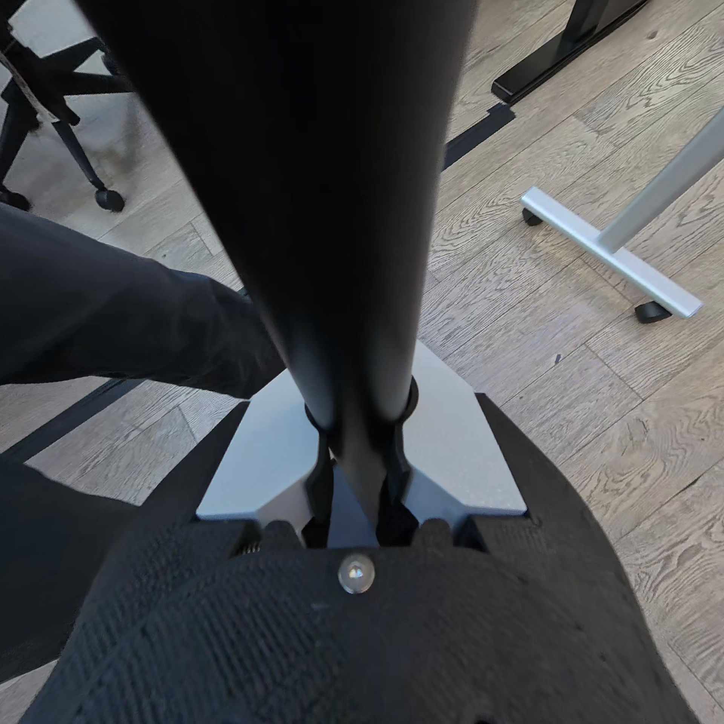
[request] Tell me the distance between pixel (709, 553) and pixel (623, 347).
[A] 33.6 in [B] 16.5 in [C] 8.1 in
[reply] [B] 16.5 in
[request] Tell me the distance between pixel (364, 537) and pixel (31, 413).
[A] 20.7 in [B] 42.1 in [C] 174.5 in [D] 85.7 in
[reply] [B] 42.1 in
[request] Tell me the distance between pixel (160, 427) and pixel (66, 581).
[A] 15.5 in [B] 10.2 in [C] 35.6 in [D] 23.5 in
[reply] [D] 23.5 in
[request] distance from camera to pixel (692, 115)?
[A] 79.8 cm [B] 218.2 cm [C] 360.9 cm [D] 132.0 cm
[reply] [A] 79.8 cm
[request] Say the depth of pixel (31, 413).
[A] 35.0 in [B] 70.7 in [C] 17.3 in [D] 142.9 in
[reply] [A] 35.0 in
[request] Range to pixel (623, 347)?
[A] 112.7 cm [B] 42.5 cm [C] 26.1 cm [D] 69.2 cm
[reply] [D] 69.2 cm
